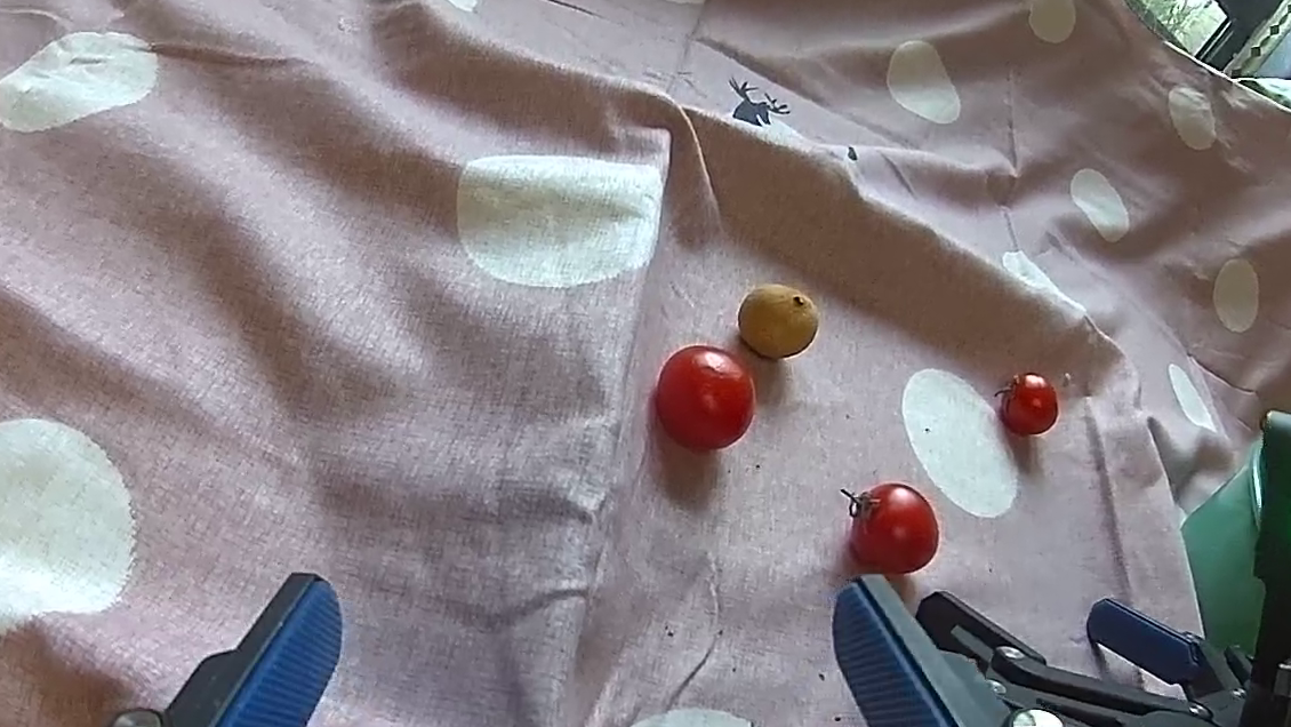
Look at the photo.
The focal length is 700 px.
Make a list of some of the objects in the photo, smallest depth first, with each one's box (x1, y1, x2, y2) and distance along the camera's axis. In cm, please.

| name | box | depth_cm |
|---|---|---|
| red tomato | [849, 482, 940, 575] | 19.0 |
| red tomato | [655, 345, 755, 452] | 19.3 |
| yellow-brown round fruit | [738, 283, 819, 359] | 22.6 |
| red tomato | [1000, 374, 1059, 437] | 26.5 |

